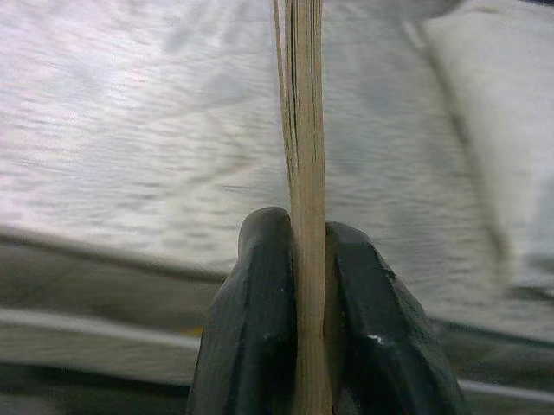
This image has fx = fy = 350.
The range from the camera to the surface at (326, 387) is 0.074 metres.
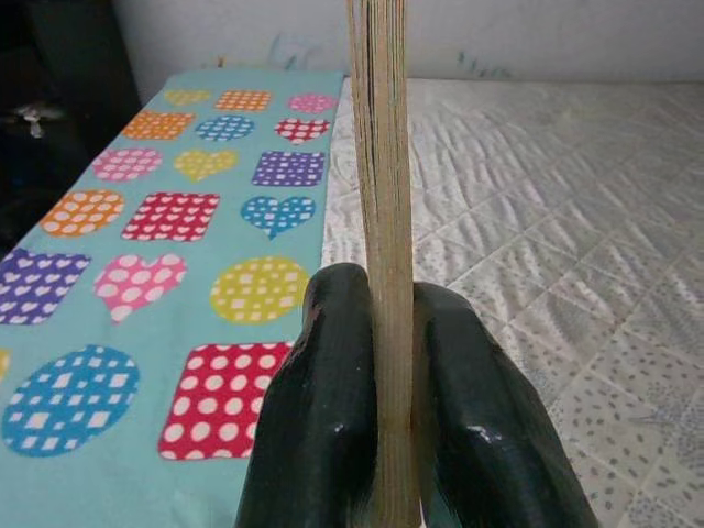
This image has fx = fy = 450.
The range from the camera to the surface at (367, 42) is 0.076 metres.
